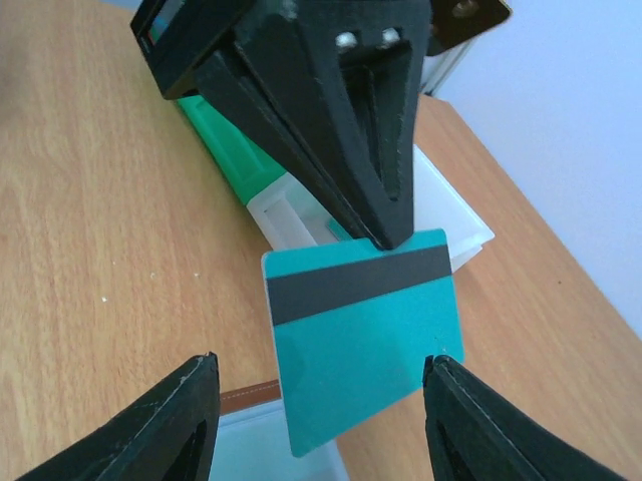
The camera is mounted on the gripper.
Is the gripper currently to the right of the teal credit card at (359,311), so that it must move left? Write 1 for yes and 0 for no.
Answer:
0
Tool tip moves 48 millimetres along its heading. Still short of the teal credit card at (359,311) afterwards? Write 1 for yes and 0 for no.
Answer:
0
